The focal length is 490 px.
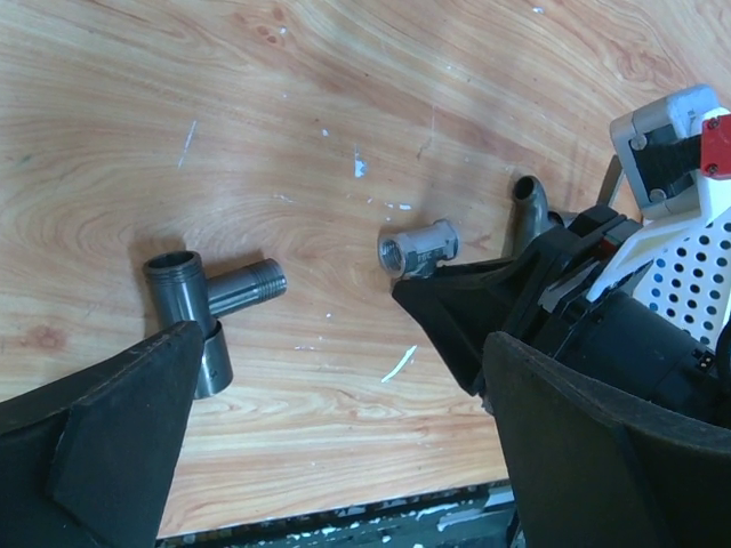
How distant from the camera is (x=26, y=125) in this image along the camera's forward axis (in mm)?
181

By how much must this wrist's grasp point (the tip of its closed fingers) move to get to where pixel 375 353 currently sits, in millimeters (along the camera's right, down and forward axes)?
(13, 31, 168)

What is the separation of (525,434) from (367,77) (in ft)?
0.669

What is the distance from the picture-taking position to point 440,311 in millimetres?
273

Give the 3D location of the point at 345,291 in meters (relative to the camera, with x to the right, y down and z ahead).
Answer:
(-0.012, 0.010, 0.290)

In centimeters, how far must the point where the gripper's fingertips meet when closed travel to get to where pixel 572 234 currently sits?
11.7

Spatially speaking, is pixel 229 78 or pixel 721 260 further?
pixel 721 260

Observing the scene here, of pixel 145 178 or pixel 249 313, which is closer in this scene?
pixel 145 178

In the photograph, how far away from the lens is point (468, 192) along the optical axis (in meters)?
0.324

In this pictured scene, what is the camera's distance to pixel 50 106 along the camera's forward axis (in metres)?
0.184

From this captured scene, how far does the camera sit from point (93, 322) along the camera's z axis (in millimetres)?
214

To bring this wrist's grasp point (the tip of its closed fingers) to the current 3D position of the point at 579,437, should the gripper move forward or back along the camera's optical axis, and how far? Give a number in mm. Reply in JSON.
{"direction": "back", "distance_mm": 58}

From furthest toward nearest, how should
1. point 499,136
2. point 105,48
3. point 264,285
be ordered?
point 499,136 → point 264,285 → point 105,48

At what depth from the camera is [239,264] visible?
0.247 metres

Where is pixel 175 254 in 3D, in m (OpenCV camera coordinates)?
(-0.088, -0.009, 0.222)

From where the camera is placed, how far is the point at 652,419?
84 mm

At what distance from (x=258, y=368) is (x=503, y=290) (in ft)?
0.449

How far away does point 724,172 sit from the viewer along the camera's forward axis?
153 mm

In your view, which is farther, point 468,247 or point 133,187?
point 468,247

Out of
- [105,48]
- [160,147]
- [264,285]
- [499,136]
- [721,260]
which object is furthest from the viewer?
[721,260]

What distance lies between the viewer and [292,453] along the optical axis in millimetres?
303

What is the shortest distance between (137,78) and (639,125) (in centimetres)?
19.2

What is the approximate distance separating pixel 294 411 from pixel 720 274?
1.188ft

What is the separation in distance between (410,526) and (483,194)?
0.268m

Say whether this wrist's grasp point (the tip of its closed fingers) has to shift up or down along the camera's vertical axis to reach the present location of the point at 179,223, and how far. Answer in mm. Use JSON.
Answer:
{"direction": "up", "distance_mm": 44}

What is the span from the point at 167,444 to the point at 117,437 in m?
0.029

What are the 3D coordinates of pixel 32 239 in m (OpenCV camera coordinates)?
(-0.135, -0.014, 0.192)
